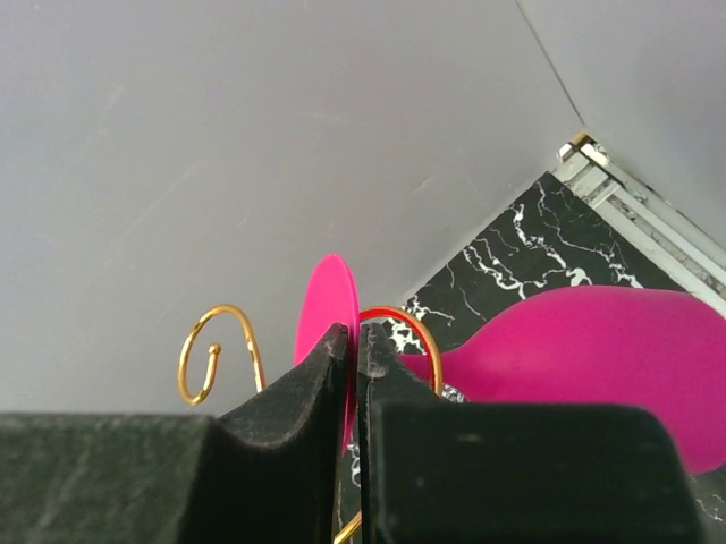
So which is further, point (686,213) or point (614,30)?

Point (686,213).

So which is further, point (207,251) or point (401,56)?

Point (207,251).

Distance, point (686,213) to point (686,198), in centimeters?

3.8 cm.

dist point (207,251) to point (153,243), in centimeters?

4.6 cm.

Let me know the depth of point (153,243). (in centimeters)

43.3 cm.

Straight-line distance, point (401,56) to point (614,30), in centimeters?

16.2 cm.

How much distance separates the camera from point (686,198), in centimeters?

41.2 cm.

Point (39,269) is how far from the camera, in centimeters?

41.0 cm.

